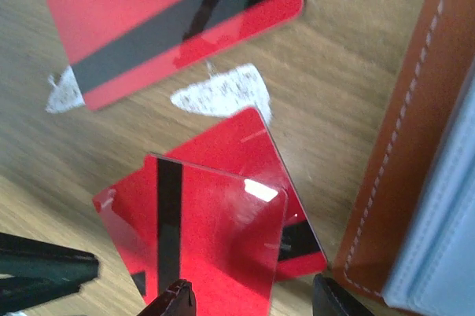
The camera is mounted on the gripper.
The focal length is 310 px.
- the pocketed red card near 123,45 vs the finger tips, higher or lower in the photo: higher
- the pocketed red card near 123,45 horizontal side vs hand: left
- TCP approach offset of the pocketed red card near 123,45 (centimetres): 3.9
